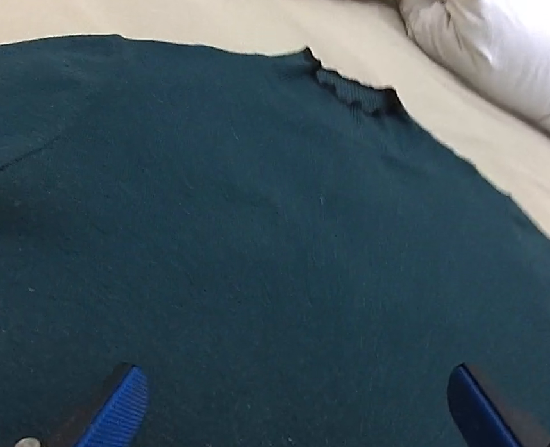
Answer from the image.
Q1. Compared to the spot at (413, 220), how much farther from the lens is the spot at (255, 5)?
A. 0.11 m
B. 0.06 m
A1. A.

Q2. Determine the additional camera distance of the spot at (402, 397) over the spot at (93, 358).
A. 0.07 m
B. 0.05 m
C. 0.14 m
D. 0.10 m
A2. B.

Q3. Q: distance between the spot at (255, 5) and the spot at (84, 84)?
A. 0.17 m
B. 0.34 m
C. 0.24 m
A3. C.

